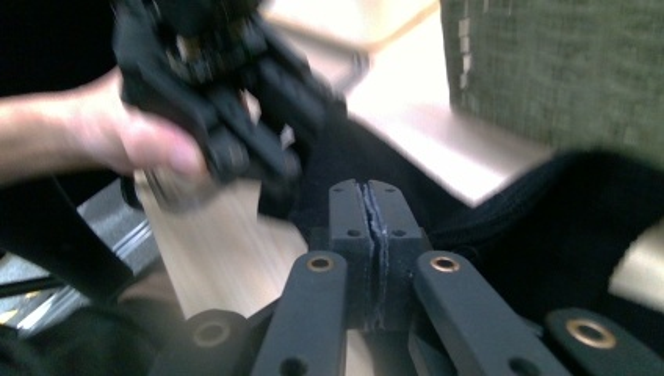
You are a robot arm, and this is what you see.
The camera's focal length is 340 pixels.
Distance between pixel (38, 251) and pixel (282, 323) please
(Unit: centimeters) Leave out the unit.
47.3
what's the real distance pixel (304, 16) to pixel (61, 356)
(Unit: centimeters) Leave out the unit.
34.1
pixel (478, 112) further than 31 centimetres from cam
No.
